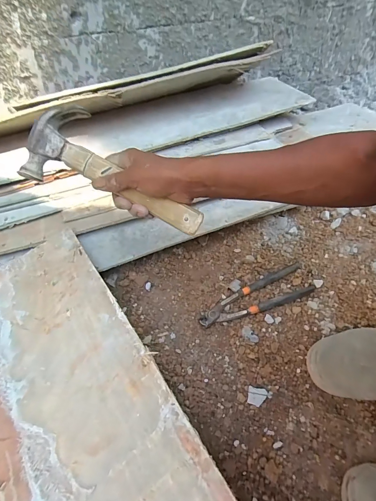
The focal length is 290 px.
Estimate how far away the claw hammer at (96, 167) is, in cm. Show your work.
Opposite edges: (29, 155), (203, 215)
True size across the line of sight ≈ 25.5 cm
Size in pixels = sqrt((203 - 29)^2 + (215 - 155)^2) = 184 px
Distance = focal length * true size / size in pixels = 290 * 25.5 / 184 = 40.2 cm
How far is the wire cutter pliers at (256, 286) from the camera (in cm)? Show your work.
Opposite edges: (205, 328), (311, 286)
True size across the line of sight ≈ 21.2 cm
Size in pixels = sqrt((311 - 205)^2 + (328 - 286)^2) = 114 px
Distance = focal length * true size / size in pixels = 290 * 21.2 / 114 = 53.9 cm
